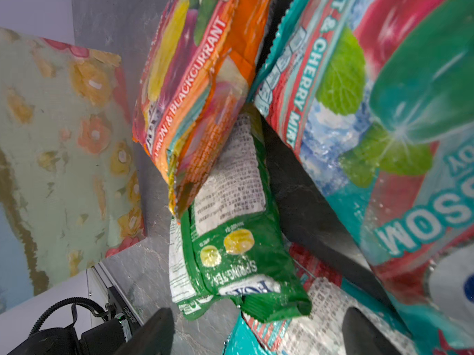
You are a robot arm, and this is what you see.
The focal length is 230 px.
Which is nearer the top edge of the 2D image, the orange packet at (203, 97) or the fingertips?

The orange packet at (203, 97) is nearer the top of the 2D image than the fingertips.

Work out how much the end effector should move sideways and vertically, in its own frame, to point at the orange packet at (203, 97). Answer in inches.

It's 0.9 inches left and 3.0 inches up in the gripper's frame.

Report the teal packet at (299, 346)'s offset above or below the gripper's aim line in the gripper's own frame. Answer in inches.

The up/down offset of the teal packet at (299, 346) from the tool axis, in the tool frame, is 1.2 inches down.

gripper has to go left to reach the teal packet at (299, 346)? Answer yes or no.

No

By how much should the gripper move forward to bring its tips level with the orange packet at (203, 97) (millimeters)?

The orange packet at (203, 97): 43 millimeters.

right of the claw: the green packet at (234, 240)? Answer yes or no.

No

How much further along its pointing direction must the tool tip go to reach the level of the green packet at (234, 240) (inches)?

It's 1.2 inches.

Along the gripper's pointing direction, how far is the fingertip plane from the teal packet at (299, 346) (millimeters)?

That'd be 9 millimeters.

